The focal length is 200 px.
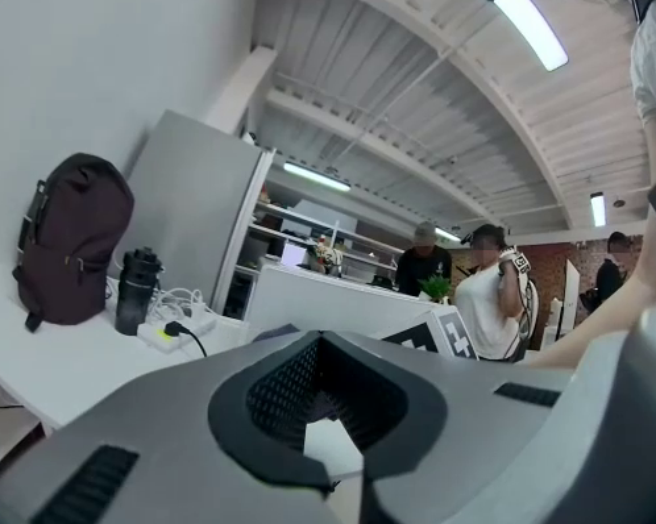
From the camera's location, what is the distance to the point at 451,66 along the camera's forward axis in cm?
105.8

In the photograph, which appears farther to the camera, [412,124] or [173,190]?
[412,124]

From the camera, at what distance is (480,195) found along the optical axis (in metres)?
3.013

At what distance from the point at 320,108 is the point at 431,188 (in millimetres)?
2471

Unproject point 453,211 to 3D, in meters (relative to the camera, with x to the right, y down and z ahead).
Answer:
(2.822, -1.061, 3.918)

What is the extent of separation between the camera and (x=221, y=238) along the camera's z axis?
76.5 cm

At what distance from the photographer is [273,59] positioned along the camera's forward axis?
48.66 inches

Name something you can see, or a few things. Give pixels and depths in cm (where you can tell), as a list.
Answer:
- dark flask (138,288)
- white worktop (9,350)
- white desk partition (327,298): 31.2 cm
- power strip (156,337): 34.6 cm
- black backpack (67,241)

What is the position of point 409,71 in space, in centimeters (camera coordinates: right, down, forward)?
(77.8, -173.0, 126.6)

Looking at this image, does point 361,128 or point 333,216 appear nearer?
point 361,128

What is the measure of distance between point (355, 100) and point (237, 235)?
2.109 m

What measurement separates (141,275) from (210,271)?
0.433m

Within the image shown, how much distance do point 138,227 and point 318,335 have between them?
894 mm

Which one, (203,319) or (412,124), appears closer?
(203,319)

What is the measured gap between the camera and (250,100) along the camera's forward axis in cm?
127.8

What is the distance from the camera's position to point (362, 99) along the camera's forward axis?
1759 millimetres

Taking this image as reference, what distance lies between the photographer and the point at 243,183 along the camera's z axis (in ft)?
2.549

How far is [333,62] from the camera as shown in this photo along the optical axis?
52.81 inches
